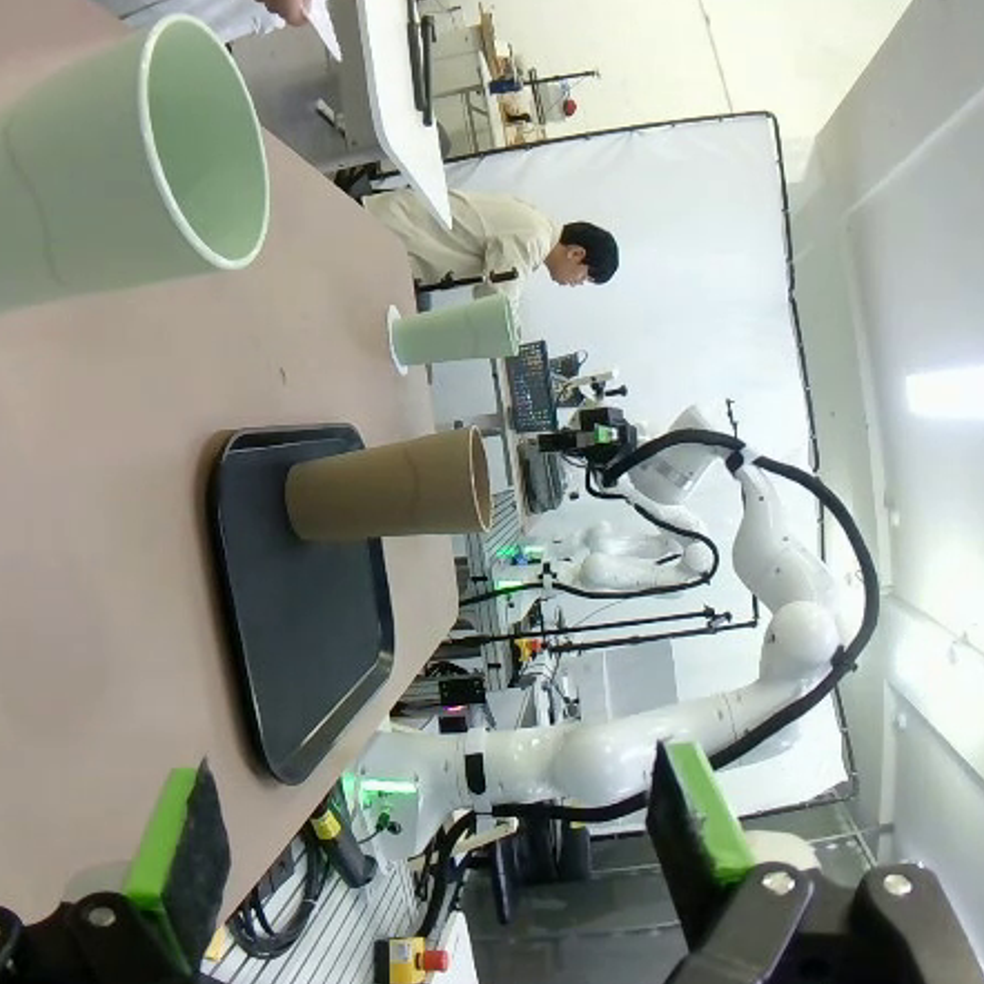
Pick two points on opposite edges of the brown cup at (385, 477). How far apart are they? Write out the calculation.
Physical span ≈ 7.1 cm
Edge pixels: (382, 445), (393, 536)
Span in the image = √((393 - 382)² + (536 - 445)²) = 92 px
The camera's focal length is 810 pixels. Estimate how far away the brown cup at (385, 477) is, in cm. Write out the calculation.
Depth = focal length × physical span / span in the image = 810 × 7.1 / 92 = 62.5 cm
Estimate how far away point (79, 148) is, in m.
0.197
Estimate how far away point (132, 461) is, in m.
0.441
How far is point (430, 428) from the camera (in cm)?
129.0
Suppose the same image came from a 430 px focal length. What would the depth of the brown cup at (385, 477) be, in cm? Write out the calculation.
Depth = focal length × physical span / span in the image = 430 × 7.1 / 92 = 33.2 cm
